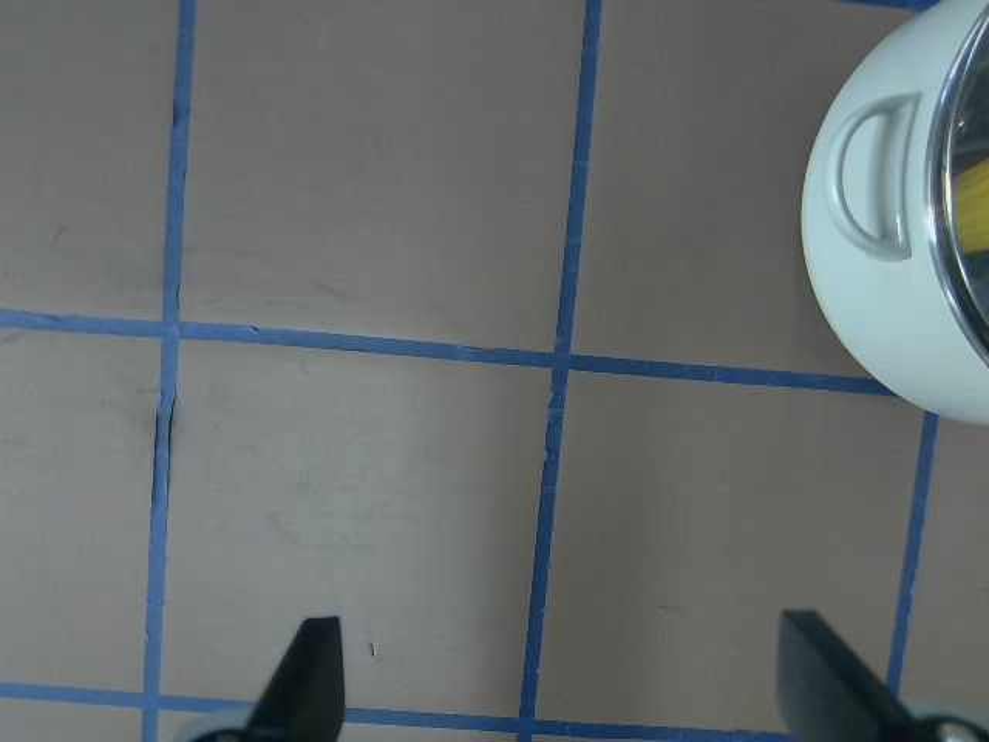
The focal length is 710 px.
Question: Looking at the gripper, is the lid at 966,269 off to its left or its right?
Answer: right

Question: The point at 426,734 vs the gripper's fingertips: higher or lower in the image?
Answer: lower

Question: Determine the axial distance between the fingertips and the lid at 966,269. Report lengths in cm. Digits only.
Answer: 15.8

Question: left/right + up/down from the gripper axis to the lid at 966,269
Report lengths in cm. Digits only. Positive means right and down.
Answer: (19.1, -8.6)

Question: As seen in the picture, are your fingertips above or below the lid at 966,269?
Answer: below

